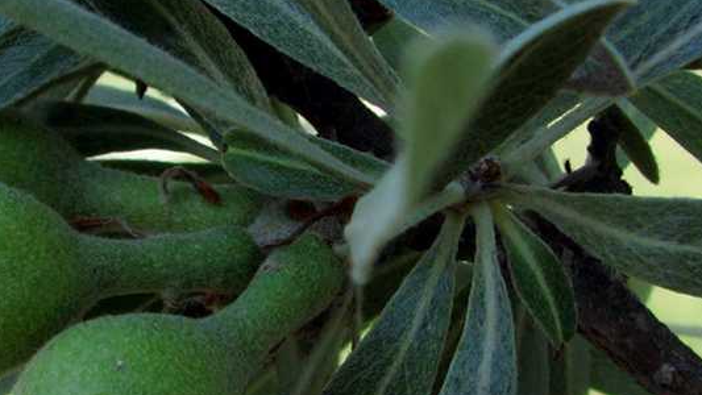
### Edge to edge, how wide is the fruit stem near 279,298? Report lengths in millimetres. No need to be exact.
6 mm.

### For this image, determine the depth of the fruit stem near 279,298.
A) 205 mm
B) 122 mm
A)

